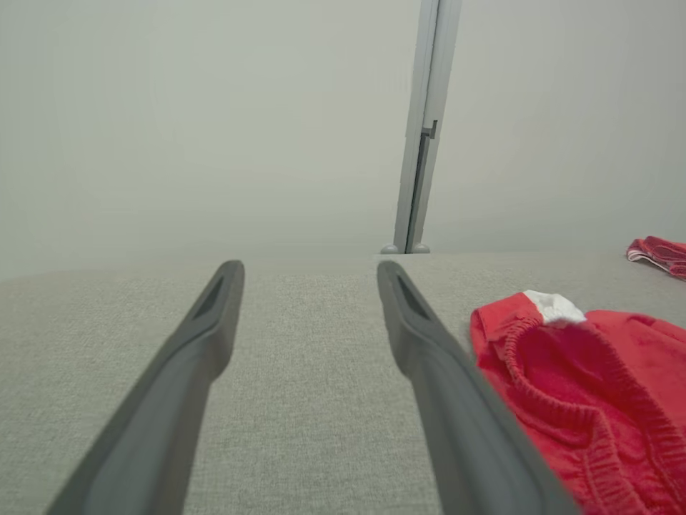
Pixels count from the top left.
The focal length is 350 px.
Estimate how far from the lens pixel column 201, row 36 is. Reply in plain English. Seen from the camera, pixel column 201, row 36 lies at a depth of 0.568 m.
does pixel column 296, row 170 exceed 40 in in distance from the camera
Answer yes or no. no
